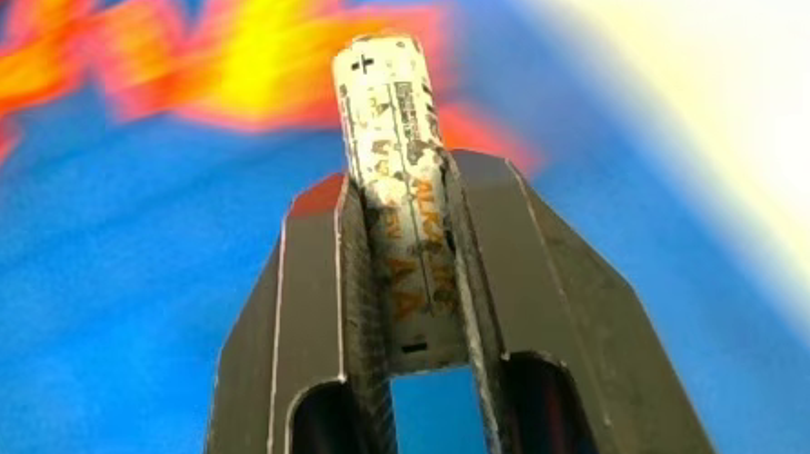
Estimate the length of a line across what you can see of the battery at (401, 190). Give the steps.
Real size ≈ 4.8 cm
Edge pixels: (376, 37), (431, 368)
Size in the image = √((431 − 376)² + (368 − 37)²) = 336 px
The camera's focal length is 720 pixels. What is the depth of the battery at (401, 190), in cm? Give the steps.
Distance from the camera = focal length × real size ÷ size in the image = 720 × 4.8 ÷ 336 = 10.3 cm
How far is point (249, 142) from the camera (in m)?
0.203
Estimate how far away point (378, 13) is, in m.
0.220
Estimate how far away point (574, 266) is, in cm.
6.9
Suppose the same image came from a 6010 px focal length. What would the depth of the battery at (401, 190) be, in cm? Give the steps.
Distance from the camera = focal length × real size ÷ size in the image = 6010 × 4.8 ÷ 336 = 85.9 cm
